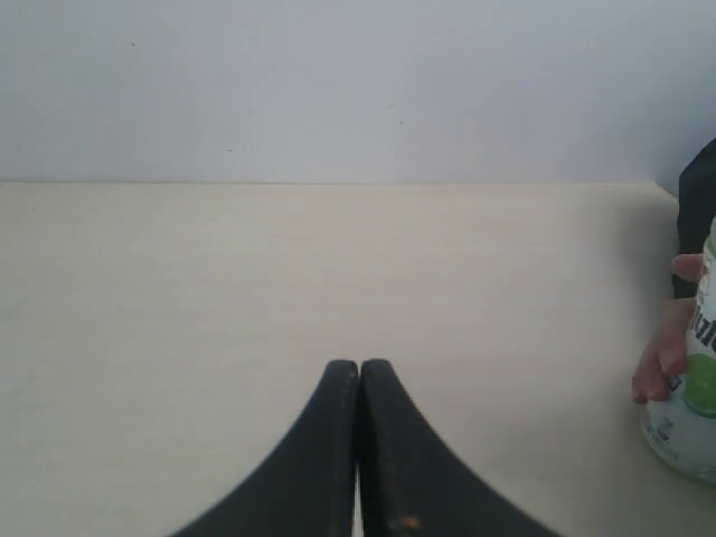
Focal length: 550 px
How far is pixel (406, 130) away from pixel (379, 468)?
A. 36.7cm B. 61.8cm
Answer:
B
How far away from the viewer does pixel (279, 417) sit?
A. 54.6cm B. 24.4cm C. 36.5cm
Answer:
C
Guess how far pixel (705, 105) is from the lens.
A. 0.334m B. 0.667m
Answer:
B
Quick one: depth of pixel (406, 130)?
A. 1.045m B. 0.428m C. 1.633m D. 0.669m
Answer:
D
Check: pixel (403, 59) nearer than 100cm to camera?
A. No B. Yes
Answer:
B
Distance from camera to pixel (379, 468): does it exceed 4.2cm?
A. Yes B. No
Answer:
A
